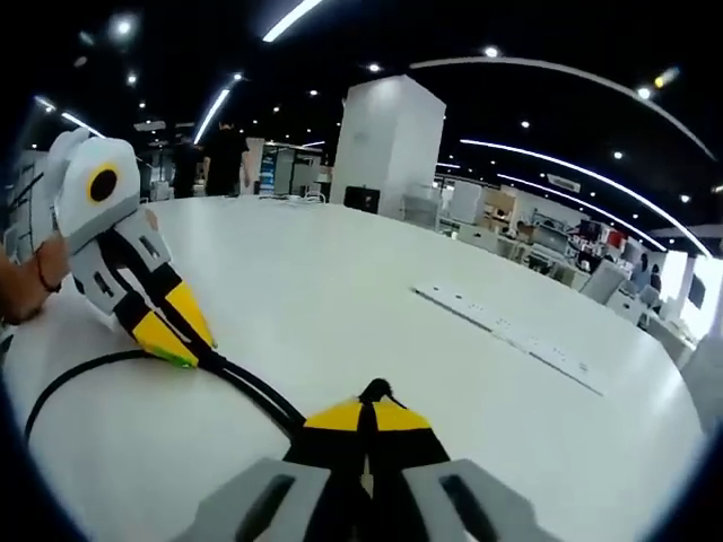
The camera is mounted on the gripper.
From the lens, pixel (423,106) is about 87.8 inches away.
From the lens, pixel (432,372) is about 6.8 inches away.
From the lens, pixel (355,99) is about 95.3 inches away.
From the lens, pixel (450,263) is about 19.1 inches away.
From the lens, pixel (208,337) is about 5.1 inches away.
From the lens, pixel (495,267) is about 21.9 inches away.
